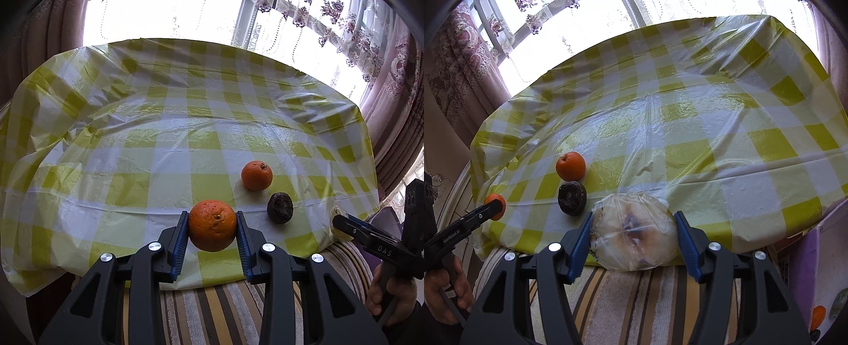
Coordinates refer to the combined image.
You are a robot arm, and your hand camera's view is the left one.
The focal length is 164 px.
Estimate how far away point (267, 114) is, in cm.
43.7
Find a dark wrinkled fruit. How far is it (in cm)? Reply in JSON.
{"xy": [280, 207], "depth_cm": 19.6}
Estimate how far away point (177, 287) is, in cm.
12.9
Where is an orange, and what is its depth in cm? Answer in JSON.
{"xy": [212, 225], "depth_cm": 9.9}
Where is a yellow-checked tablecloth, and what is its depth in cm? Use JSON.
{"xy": [148, 126], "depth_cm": 29.0}
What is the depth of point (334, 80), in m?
0.61
